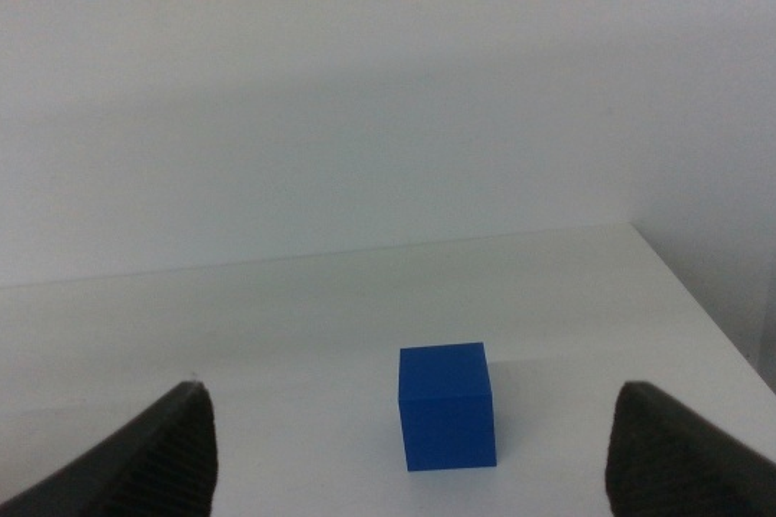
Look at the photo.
**Question:** Let me know the depth of the blue cube.
A: 16.2cm
B: 34.3cm
**Answer:** B

**Question:** How far should the jaws open to grab the blue cube?
A: 4.8cm
B: 8.9cm
**Answer:** A

**Question:** Let me know the length of the blue cube.
A: 1.5cm
B: 0.7cm
C: 3.2cm
D: 6.7cm
**Answer:** D

